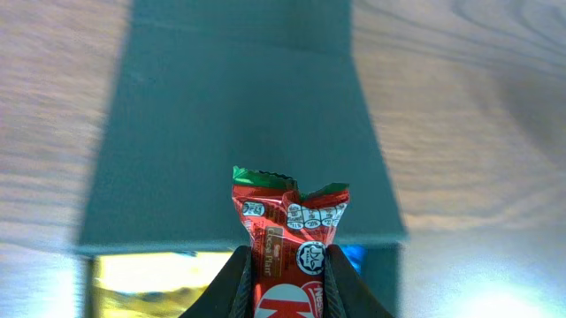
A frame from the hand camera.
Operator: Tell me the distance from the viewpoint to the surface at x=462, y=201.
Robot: 0.320 metres.
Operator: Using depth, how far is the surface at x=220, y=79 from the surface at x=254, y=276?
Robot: About 0.171 metres apart.
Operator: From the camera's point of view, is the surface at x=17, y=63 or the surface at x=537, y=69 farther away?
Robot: The surface at x=537, y=69 is the more distant one.
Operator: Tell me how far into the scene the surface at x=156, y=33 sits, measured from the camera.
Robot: It's roughly 0.224 metres from the lens.
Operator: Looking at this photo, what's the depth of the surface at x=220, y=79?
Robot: Its depth is about 0.219 metres.
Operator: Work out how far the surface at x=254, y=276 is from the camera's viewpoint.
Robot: Its depth is about 0.082 metres.
